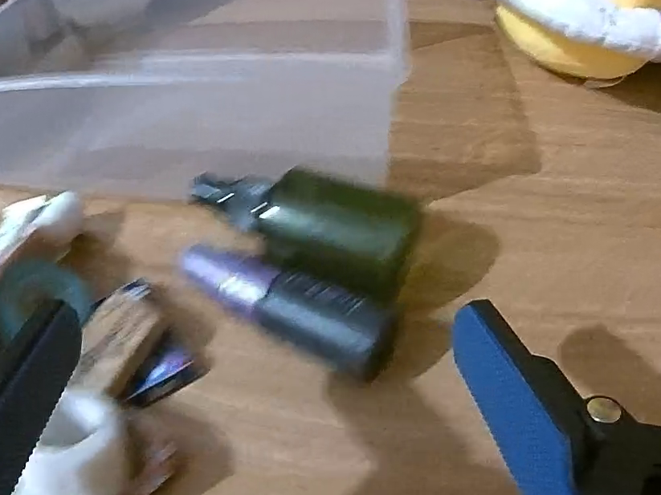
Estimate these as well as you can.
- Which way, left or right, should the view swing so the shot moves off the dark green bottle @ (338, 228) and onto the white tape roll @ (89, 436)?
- Left.
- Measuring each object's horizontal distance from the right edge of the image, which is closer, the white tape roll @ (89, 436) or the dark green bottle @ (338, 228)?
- The dark green bottle.
